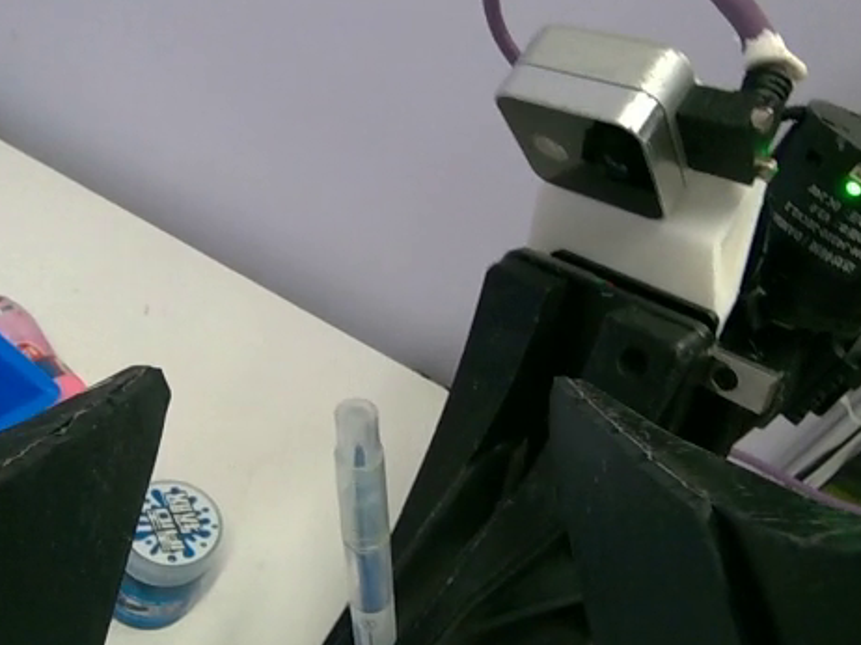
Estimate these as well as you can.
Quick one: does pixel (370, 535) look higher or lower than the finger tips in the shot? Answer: lower
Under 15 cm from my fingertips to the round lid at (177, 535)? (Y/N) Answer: N
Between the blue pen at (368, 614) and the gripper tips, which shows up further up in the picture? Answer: the gripper tips
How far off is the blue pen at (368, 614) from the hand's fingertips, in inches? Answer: 2
